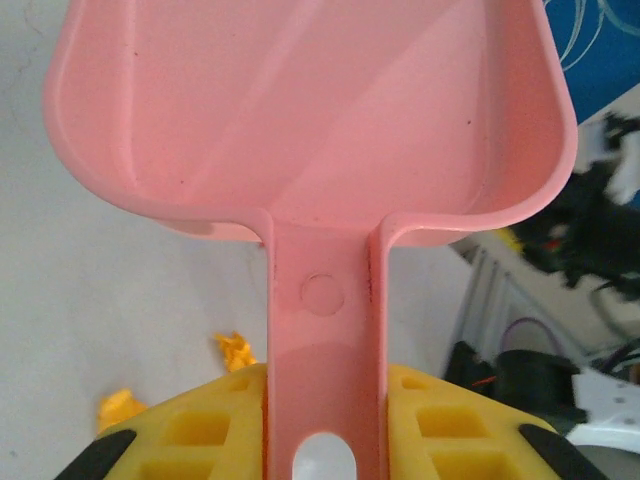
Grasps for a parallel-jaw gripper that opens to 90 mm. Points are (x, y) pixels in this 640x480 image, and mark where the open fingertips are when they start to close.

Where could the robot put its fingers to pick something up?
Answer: [[222, 313], [242, 388]]

